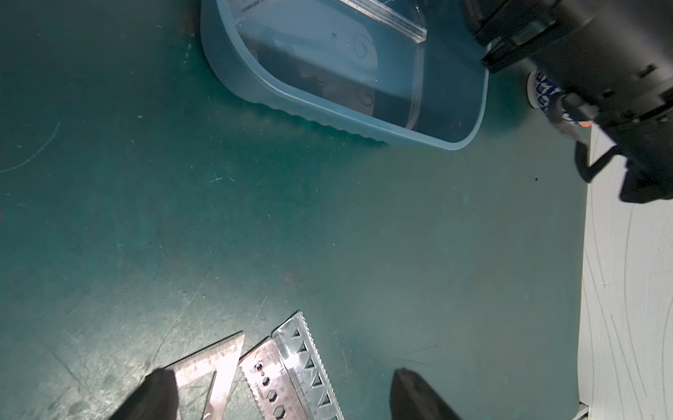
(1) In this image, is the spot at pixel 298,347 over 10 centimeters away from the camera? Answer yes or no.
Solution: Yes
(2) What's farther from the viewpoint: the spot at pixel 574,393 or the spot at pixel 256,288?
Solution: spot at pixel 574,393
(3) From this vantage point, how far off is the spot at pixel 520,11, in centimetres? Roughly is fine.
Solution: 17
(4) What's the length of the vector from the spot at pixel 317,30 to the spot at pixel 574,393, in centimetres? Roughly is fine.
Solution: 73
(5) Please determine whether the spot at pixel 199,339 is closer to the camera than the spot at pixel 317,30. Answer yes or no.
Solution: Yes
